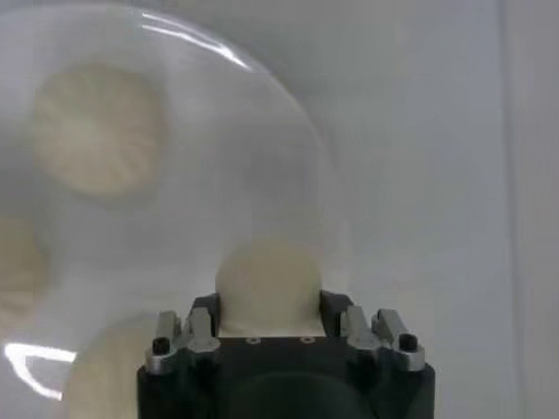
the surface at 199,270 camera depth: 26.8 centimetres
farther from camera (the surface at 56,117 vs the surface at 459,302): the surface at 459,302
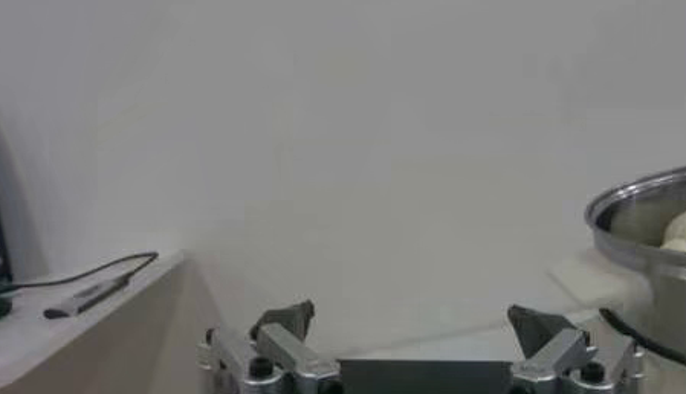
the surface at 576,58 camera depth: 62.9 centimetres
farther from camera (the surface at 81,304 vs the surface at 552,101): the surface at 552,101
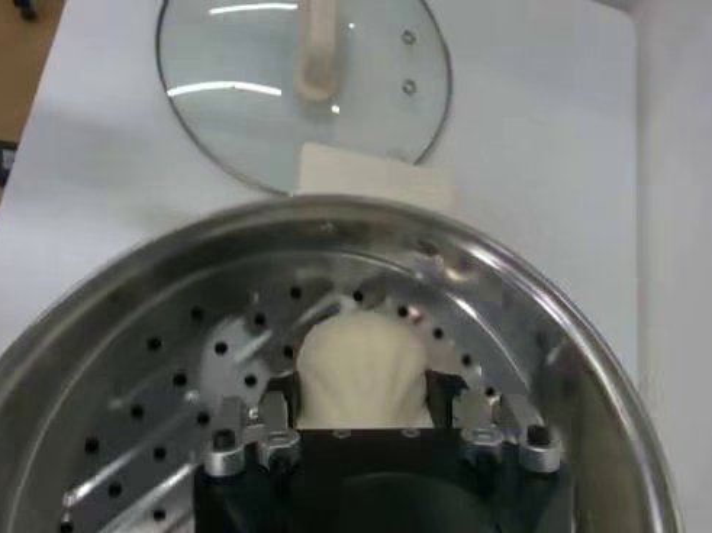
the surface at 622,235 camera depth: 47.7 centimetres
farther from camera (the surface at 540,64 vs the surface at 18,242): the surface at 540,64
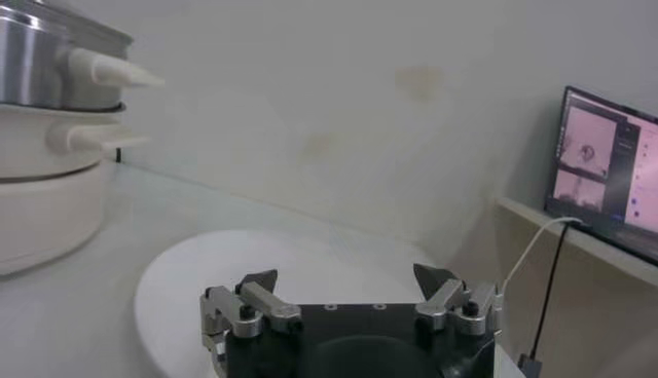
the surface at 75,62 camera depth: 26.7 centimetres
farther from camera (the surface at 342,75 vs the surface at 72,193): the surface at 342,75
